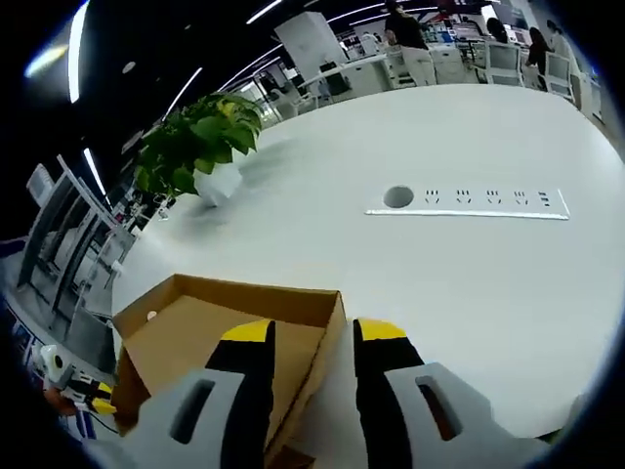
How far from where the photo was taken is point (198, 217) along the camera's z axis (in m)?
0.596

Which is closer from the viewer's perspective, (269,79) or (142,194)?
(142,194)

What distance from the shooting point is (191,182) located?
1.237ft

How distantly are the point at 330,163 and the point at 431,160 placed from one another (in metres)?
0.204

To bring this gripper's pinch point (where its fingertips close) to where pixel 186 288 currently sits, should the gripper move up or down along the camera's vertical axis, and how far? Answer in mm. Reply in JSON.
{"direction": "down", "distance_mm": 37}

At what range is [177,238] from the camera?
1.930ft

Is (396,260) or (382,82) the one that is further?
(382,82)

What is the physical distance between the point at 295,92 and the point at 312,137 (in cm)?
478.1

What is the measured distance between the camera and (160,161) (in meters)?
0.353

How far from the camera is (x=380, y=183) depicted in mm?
304

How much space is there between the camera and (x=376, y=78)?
2.086 m

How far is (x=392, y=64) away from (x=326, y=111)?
2185 millimetres

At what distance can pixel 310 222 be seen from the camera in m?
0.319

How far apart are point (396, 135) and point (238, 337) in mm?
441

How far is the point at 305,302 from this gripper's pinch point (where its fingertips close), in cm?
4.8

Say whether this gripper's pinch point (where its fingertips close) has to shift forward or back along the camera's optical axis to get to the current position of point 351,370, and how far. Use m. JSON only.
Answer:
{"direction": "forward", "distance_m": 0.026}

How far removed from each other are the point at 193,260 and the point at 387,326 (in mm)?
466

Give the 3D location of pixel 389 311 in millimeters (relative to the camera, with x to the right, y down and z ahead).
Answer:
(74, 78, 180)

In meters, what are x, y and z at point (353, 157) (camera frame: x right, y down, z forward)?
(0.079, -0.146, 0.390)

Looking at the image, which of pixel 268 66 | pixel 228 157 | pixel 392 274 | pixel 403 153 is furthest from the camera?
pixel 268 66

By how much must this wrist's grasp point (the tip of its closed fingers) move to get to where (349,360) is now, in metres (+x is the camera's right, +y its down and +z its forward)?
(0.022, 0.065, 0.034)

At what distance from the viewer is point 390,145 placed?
0.362m

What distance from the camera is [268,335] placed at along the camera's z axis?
8.7 cm

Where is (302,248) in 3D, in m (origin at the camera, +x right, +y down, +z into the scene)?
(-0.016, 0.025, 0.290)

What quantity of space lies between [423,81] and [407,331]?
257.0 centimetres

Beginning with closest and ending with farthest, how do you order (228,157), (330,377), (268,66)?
1. (330,377)
2. (228,157)
3. (268,66)

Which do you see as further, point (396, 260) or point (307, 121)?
point (307, 121)
